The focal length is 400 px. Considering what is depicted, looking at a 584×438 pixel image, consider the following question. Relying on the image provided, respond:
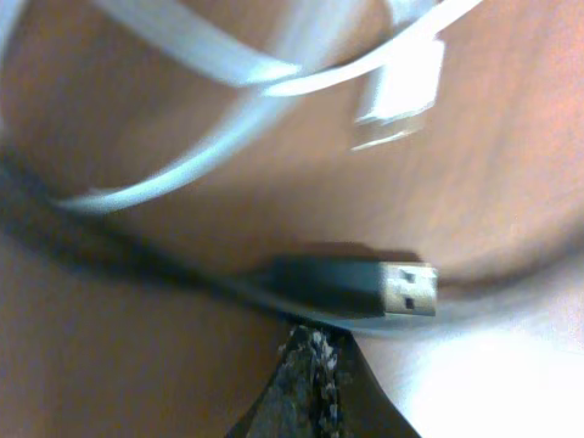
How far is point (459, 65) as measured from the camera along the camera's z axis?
0.104 meters

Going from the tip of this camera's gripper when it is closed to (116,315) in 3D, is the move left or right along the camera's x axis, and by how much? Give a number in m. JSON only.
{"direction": "left", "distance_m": 0.050}

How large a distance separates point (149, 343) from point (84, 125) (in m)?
0.061

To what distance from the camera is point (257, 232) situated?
0.341 ft

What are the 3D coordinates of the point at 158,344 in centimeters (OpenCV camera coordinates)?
(-3.4, 3.2, 10.3)

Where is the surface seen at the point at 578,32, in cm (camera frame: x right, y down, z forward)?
(7.9, -5.1, 10.4)

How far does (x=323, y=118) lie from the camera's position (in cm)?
10.6

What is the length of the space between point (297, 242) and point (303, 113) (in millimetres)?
35

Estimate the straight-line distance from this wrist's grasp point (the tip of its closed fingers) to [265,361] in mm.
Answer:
12

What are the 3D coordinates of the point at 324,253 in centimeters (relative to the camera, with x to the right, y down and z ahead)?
(0.8, 0.9, 10.2)

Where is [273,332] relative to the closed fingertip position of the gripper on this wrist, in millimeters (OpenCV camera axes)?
(-9, -6, 5)

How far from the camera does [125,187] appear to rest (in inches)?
4.16

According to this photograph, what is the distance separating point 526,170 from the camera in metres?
0.101

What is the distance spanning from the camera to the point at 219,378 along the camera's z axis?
0.100 meters

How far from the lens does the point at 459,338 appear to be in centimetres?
9.8

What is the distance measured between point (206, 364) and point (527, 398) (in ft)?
0.266

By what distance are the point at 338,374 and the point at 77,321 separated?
7.3 cm

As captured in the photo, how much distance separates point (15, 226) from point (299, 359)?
0.084 meters

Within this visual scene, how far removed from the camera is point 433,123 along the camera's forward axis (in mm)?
103

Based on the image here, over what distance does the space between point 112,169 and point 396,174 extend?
0.076m

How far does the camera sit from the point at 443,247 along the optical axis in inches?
3.94
